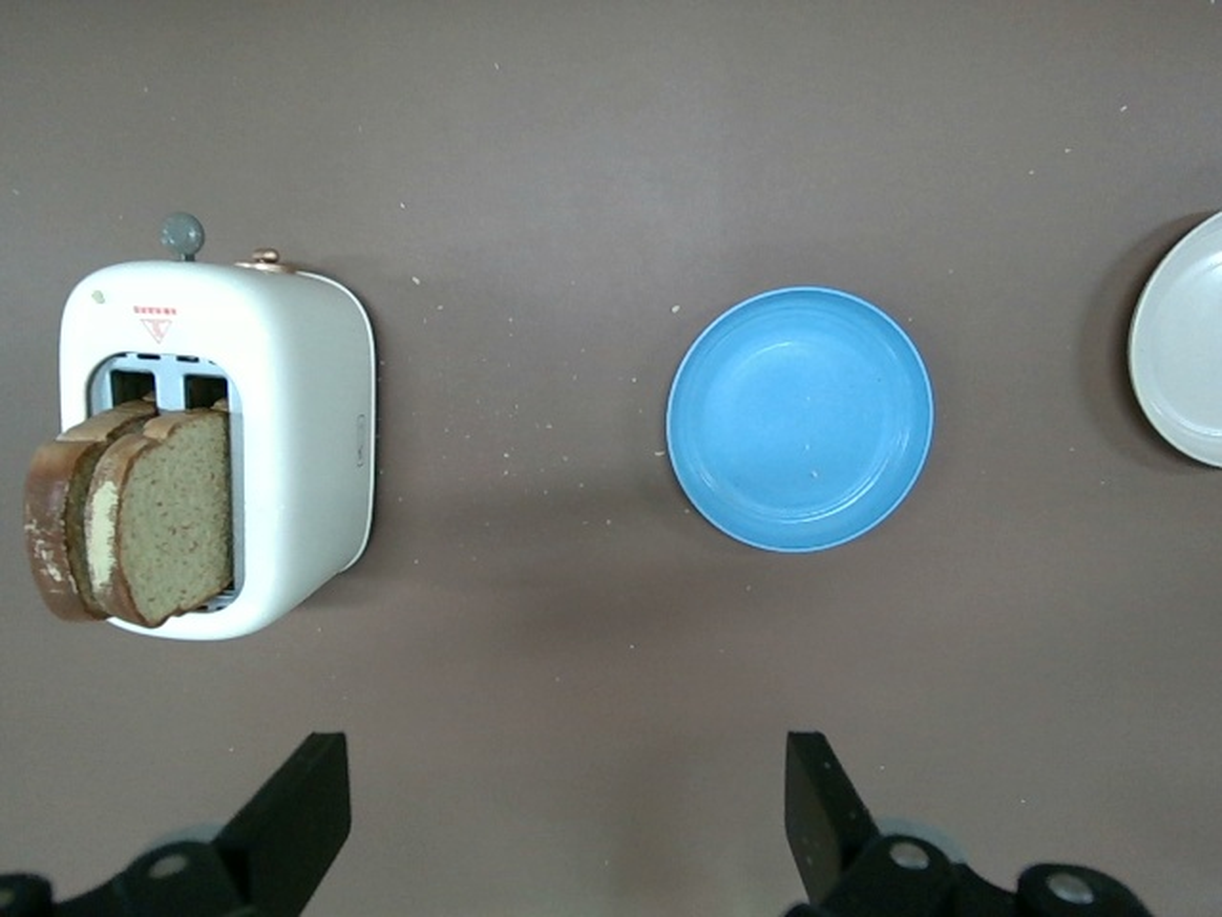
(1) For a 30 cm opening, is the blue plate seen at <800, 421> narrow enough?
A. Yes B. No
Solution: A. Yes
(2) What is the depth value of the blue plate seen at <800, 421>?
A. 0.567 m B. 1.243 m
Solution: A. 0.567 m
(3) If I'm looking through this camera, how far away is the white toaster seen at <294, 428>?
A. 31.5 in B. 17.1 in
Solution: B. 17.1 in
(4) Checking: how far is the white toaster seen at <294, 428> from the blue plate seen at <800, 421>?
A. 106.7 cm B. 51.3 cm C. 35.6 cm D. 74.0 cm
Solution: C. 35.6 cm
